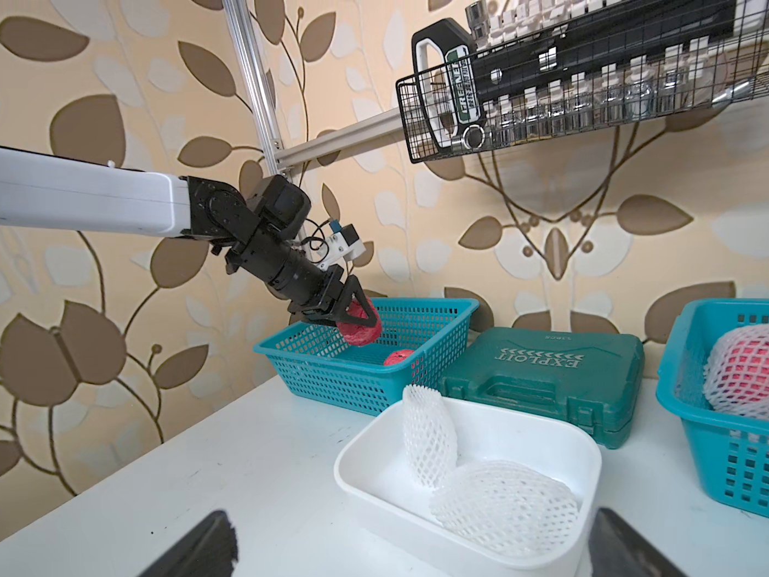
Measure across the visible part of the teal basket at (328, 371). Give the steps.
Physical span ≈ 34.8 cm
Edge pixels: (286, 385), (469, 325)
Apparent span = √((469 - 286)² + (385 - 325)²) = 193 px
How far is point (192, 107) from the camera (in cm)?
72.2
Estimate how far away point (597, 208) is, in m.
0.520
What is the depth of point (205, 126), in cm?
74.2
